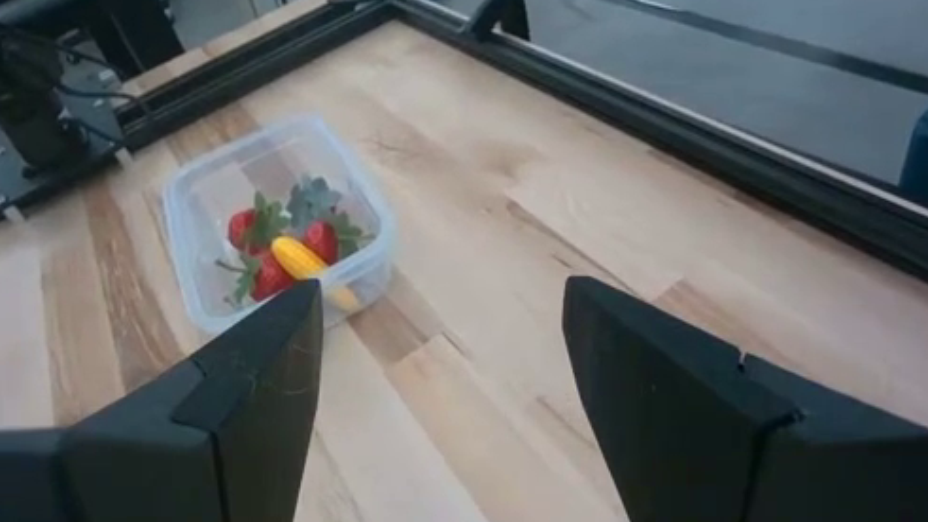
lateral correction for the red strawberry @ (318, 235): left
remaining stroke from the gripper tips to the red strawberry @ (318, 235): 240 millimeters
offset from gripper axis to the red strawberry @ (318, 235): left by 51 millimeters, down by 96 millimeters
